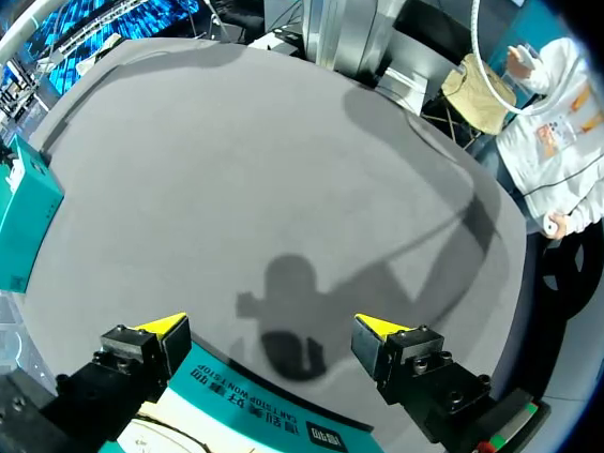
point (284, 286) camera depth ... 305 millimetres
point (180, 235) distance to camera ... 309 millimetres
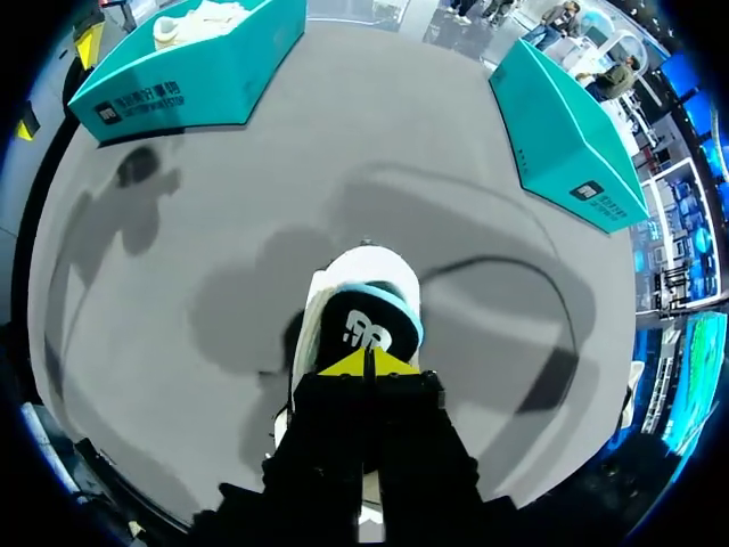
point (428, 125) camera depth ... 297 millimetres
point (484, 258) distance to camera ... 272 millimetres
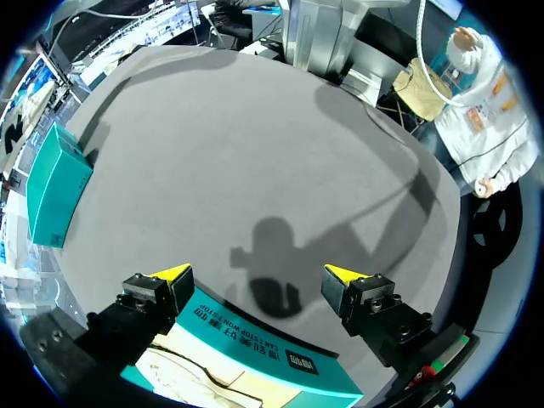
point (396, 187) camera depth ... 343 millimetres
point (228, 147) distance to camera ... 355 millimetres
